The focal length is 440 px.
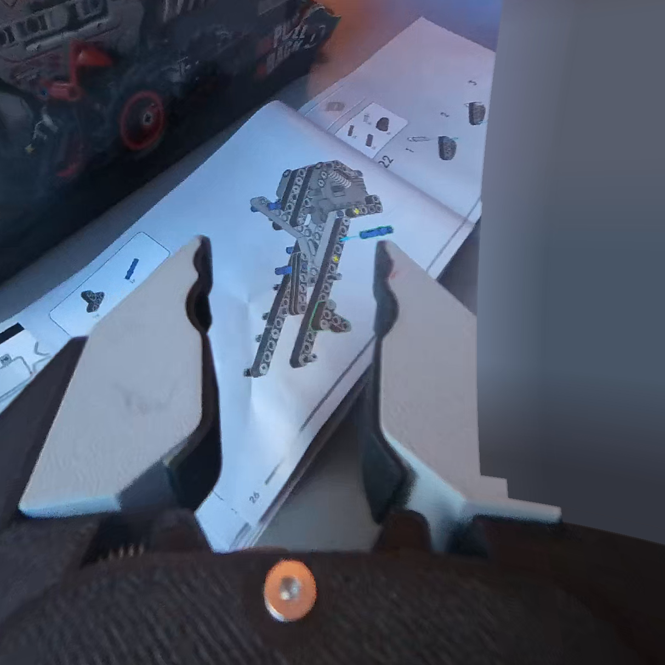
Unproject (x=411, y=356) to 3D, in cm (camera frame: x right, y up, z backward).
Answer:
(1.5, -0.4, -9.0)

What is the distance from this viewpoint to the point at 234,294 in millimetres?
194

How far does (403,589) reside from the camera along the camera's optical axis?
0.179ft

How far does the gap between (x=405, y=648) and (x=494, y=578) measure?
1.3cm

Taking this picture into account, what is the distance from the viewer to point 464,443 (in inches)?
2.97

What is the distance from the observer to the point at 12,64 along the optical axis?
125 millimetres

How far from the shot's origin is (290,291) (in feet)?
0.643

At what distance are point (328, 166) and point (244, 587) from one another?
0.648 feet

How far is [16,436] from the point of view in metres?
0.070

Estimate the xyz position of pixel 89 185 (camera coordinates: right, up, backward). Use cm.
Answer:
(-11.1, 6.8, -18.5)

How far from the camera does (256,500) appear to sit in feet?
0.548

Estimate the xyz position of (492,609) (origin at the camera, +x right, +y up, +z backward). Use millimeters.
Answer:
(17, -29, -54)

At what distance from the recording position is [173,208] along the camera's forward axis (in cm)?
20.1

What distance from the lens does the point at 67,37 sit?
134mm
